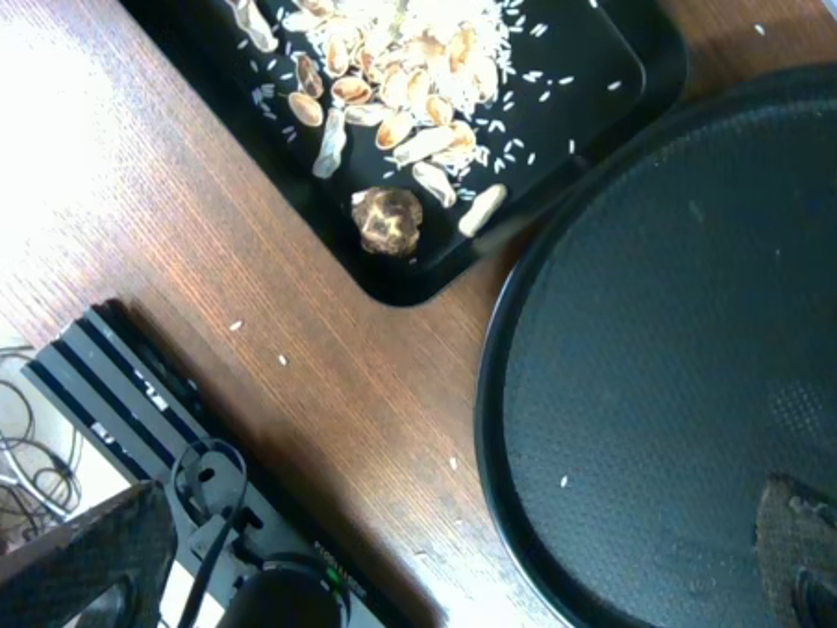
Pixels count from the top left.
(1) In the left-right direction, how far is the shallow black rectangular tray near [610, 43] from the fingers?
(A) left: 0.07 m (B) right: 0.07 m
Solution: B
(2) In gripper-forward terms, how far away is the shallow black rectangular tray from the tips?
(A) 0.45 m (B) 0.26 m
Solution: B
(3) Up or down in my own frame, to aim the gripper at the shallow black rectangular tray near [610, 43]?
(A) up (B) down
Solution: A
